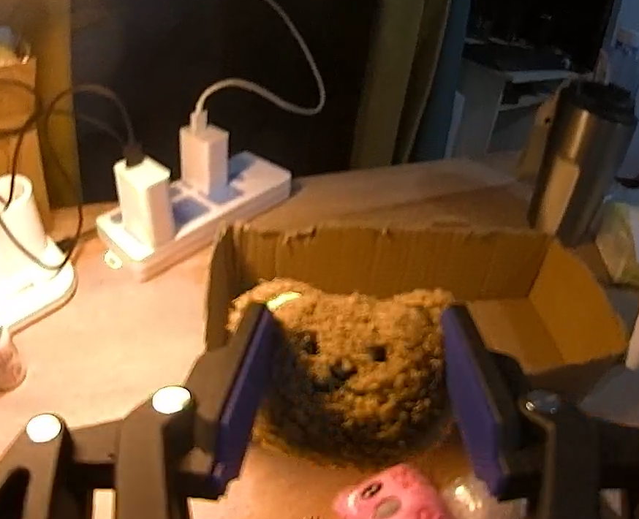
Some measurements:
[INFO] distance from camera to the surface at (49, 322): 29.3 cm
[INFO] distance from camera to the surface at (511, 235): 32.0 cm
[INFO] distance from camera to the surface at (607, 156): 35.4 cm
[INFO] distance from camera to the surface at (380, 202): 47.1 cm
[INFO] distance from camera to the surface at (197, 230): 36.4 cm
